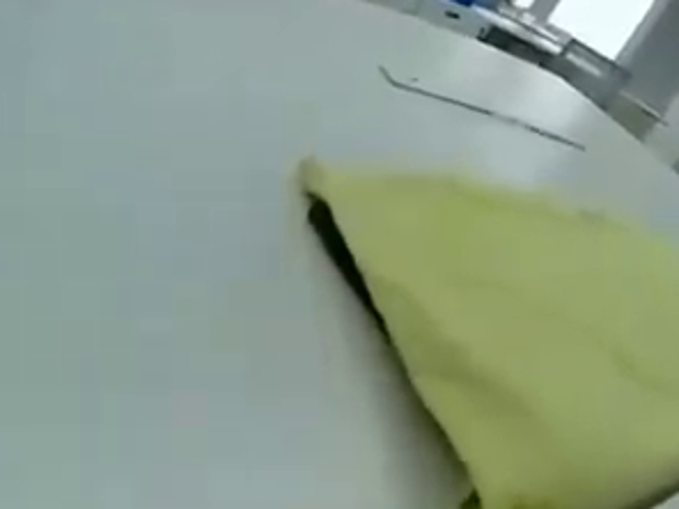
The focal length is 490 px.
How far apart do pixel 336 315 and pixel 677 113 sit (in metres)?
4.569

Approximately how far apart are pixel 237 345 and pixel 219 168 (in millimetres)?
116

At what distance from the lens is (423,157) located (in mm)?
339

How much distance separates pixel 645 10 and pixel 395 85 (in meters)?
5.833

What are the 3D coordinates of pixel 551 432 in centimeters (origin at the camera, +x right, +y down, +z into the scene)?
(7.1, 6.1, 14.6)

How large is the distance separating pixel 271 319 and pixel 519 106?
560 millimetres

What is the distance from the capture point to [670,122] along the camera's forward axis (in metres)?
3.487

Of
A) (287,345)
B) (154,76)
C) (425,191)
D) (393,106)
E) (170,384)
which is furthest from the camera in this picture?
(393,106)

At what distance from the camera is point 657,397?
0.597ft

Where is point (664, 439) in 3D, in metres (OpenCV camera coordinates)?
(0.136, 0.077, 0.161)

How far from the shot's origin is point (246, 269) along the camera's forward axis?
192 mm

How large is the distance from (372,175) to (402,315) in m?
0.119

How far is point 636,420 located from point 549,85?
94.5 cm

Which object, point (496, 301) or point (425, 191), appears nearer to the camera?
point (496, 301)

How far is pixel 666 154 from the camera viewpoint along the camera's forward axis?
147.24 inches

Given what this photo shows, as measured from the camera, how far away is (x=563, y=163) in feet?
1.551

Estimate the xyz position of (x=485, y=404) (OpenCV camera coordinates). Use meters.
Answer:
(0.047, 0.050, 0.150)

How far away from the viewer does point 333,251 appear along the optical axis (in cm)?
21.8

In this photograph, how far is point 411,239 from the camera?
22.1 centimetres

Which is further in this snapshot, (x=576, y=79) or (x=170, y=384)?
(x=576, y=79)

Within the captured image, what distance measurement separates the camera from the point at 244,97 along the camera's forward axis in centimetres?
32.6

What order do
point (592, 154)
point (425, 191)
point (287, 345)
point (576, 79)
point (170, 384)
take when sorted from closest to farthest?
point (170, 384), point (287, 345), point (425, 191), point (592, 154), point (576, 79)

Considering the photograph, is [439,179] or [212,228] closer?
[212,228]
